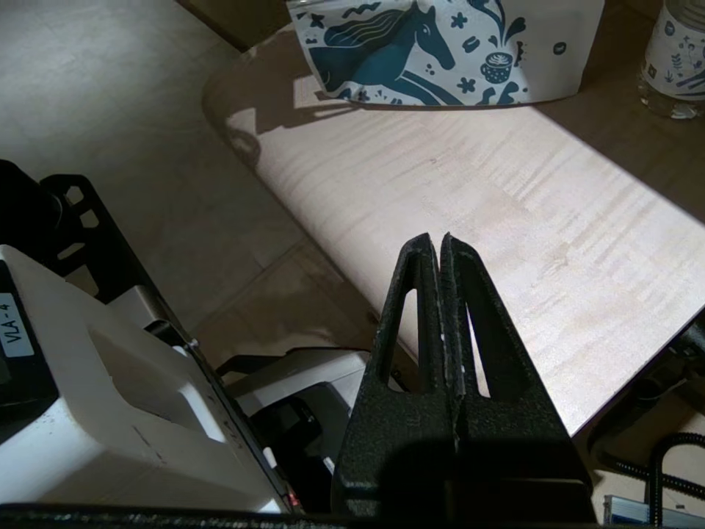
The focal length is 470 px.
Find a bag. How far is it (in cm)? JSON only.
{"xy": [399, 52], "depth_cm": 39.0}
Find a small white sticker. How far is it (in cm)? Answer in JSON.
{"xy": [4, 311], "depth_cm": 21.4}
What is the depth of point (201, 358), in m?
0.484
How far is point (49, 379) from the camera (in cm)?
20.1
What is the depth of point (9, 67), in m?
1.936
